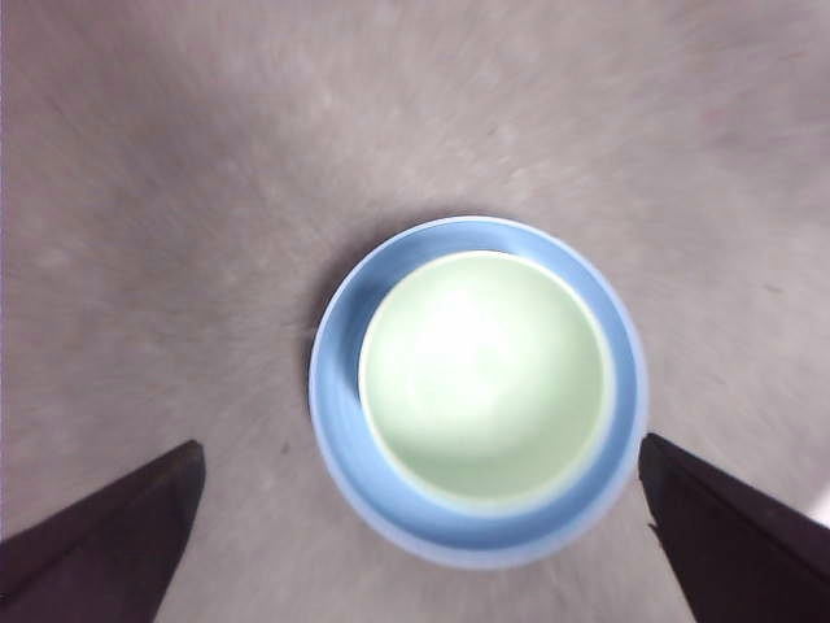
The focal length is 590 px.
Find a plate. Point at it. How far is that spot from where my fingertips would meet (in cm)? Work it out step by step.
Where the fingertips would meet: pixel (429, 453), depth: about 12.3 cm
Plate: pixel (340, 391), depth: about 34.2 cm
Forward = object depth - fingertip depth = 34.2 - 12.3 = 21.9 cm
Right of the fingertips: about -5.0 cm
Down from the fingertips: about 1.6 cm
Distance = sqrt(forward^2 + right^2 + down^2) = sqrt(21.9^2 + (-5.0)^2 + 1.6^2) = 22.5 cm
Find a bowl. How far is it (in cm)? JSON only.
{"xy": [483, 377], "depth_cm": 36.2}
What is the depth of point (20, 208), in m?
0.34
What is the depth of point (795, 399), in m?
0.41
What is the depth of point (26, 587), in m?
0.07
